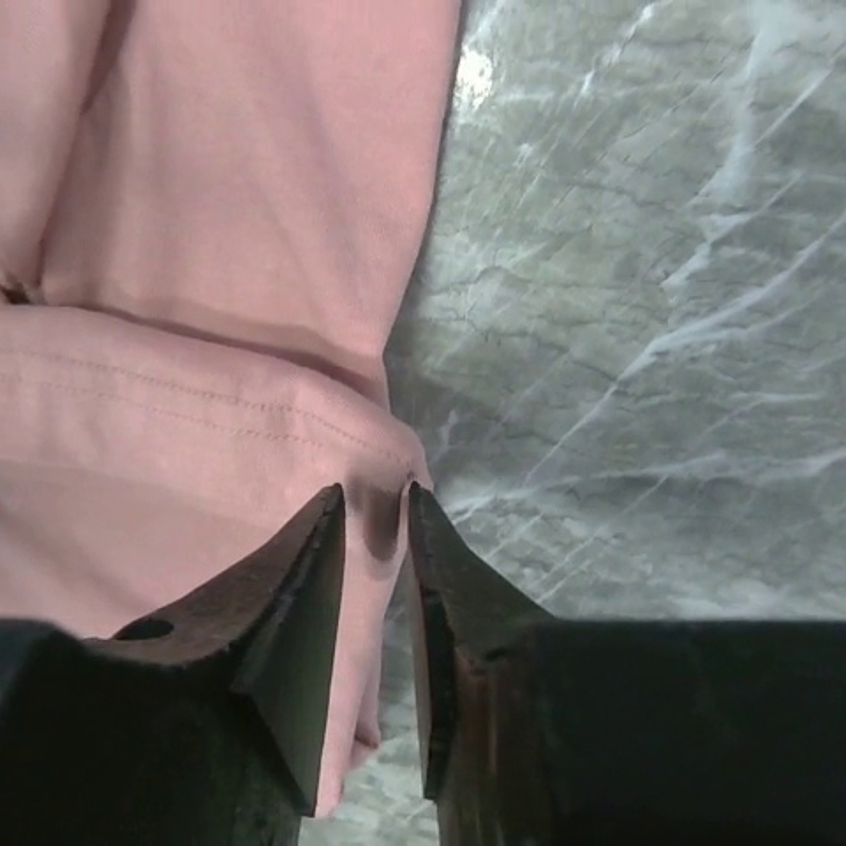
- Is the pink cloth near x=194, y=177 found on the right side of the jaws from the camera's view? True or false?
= false
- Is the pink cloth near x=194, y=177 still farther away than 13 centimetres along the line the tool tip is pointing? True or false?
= false
